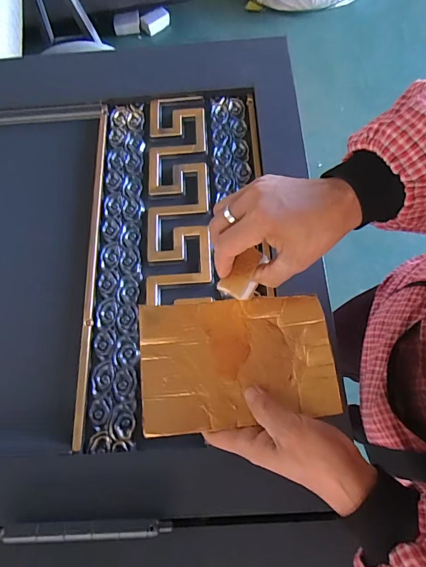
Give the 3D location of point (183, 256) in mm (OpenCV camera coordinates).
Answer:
(-43, -39, 556)

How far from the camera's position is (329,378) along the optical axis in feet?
1.072

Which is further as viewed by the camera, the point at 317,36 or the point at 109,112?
the point at 317,36

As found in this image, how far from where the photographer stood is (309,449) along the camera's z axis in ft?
0.890

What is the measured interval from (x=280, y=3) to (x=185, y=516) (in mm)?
1970

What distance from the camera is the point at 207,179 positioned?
59.6 centimetres

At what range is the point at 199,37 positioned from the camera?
69.01 inches

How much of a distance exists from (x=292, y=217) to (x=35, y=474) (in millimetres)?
423

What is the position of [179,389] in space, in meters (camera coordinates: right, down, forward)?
(-0.029, 0.091, 0.328)

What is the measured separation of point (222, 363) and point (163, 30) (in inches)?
72.78

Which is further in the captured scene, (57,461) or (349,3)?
(349,3)

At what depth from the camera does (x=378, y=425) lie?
1.291 ft

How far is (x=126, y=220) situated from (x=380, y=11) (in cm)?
177.5

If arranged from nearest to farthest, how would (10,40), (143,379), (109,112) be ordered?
1. (143,379)
2. (109,112)
3. (10,40)

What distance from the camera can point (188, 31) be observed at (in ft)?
5.679

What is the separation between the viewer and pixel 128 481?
1.470 feet

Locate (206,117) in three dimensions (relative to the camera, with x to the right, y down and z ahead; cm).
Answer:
(-1.1, -28.2, 63.5)

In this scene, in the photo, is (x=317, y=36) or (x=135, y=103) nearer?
(x=135, y=103)

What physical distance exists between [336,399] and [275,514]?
19.4 cm

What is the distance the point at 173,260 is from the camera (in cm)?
55.1

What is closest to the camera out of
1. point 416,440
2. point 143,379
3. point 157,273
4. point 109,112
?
point 143,379

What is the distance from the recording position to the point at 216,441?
1.032ft

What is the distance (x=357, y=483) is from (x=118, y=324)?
359 millimetres
